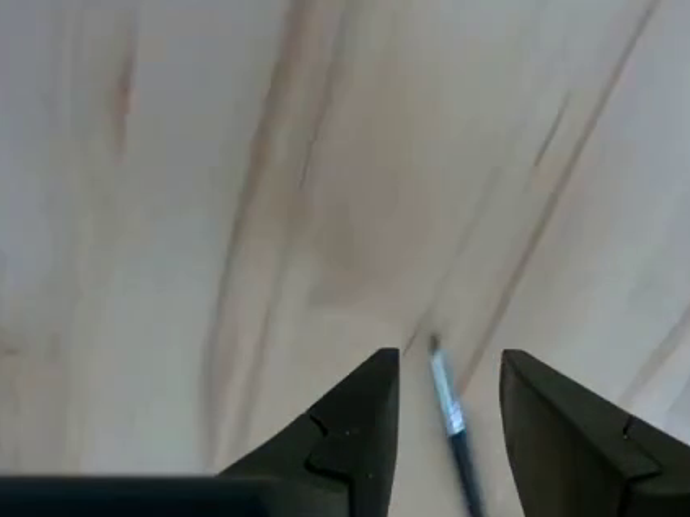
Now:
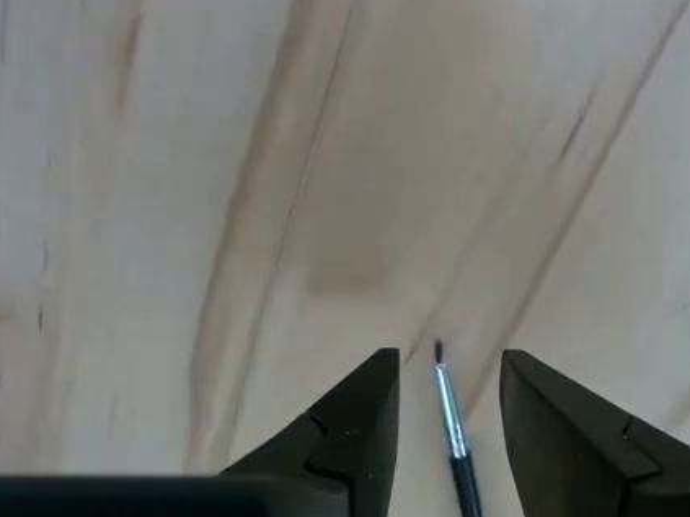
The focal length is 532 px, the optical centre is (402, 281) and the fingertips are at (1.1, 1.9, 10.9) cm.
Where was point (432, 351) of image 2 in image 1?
[428, 341]
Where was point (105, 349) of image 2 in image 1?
[118, 367]
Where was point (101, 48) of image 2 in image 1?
[95, 89]
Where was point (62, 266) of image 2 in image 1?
[66, 293]
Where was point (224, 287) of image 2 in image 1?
[232, 297]
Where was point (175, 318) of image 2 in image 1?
[185, 330]
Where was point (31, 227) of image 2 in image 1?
[36, 262]
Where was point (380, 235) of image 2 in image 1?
[377, 240]
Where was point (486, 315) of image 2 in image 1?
[476, 306]
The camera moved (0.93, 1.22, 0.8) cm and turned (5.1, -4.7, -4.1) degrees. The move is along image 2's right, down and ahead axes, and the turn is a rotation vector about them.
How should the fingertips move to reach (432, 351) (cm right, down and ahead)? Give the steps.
In image 1: (428, 341)
Lens distortion: small
Without the rotation = (428, 341) rotated by (-5.1, 4.7, 4.1) degrees = (467, 394)
Parallax in y = 394 - 351 = 43 px
Pixels from centre = 394 - 281 = 113 px
Depth = (focal length · move down - pixels from centre · move ahead) / parallax = (532 · 1.22 - 113 · 0.8) / 43 = (649.04 - 90.4) / 43 = 558.64 / 43 = 13.0 cm
Right of the camera = (x - centre x) · depth / focal length = (432 - 402) · 13.0 / 532 = 0.7 cm
Down from the camera = (y - centre y) · depth / focal length = (351 - 281) · 13.0 / 532 = 1.7 cm
Offset = (right, down, depth) - fingertips = (0.7, 1.7, 13.0) - (1.1, 1.9, 10.9) = (-0.4, -0.2, 2.1) cm
Is that point where the fingertips would close? no
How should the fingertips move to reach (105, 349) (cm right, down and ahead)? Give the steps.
In image 1: (118, 367)
Lens distortion: small
Without the rotation = (118, 367) rotated by (-5.1, 4.7, 4.1) degrees = (161, 393)
Parallax in x = 161 - 105 = 56 px
Pixels from centre = 161 - 402 = -241 px
Depth = (focal length · move right - pixels from centre · move ahead) / parallax = (532 · 0.93 - (-241) · 0.8) / 56 = (494.76 - (-192.8)) / 56 = 687.56 / 56 = 12.3 cm
Right of the camera = (x - centre x) · depth / focal length = (105 - 402) · 12.3 / 532 = -6.9 cm
Down from the camera = (y - centre y) · depth / focal length = (349 - 281) · 12.3 / 532 = 1.6 cm
Offset = (right, down, depth) - fingertips = (-6.9, 1.6, 12.3) - (1.1, 1.9, 10.9) = (-8.0, -0.3, 1.4) cm
Is that point where the fingertips would close? no
